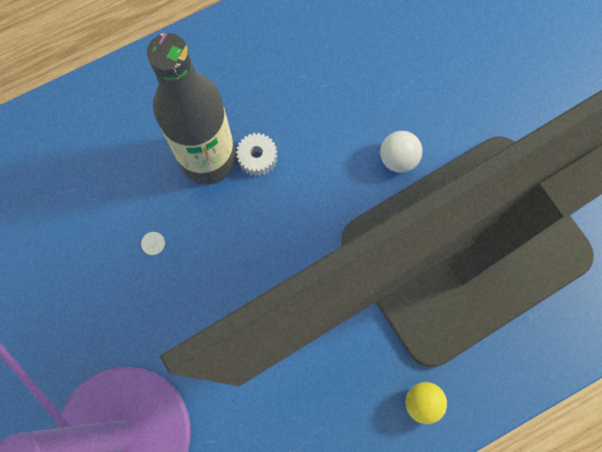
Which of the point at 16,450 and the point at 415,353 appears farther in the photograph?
the point at 415,353

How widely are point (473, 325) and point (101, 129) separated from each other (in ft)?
1.44

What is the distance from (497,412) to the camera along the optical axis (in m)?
0.66

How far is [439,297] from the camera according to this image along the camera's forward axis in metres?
0.68

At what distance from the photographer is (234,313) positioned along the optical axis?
0.881 ft

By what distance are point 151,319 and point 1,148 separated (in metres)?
0.25

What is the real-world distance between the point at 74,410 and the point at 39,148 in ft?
0.91

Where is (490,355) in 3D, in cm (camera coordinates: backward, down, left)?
(-67.7, 12.9, -18.8)

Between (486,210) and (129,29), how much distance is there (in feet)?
4.25

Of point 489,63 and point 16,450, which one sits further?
point 489,63

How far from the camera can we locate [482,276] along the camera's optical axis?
68.6 cm

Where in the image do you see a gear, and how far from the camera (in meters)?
(253, 147), 0.713 meters

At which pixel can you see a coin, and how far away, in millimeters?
(153, 243), 702 millimeters

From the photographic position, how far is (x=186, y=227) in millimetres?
708

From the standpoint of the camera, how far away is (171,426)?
2.120 feet

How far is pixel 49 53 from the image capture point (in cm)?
150.6

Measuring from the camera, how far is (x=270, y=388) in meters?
0.67

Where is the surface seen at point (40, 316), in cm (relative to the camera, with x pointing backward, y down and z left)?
(-68.5, 9.1, 26.2)

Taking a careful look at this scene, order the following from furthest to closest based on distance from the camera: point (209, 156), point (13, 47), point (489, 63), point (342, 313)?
point (13, 47) > point (489, 63) > point (209, 156) > point (342, 313)
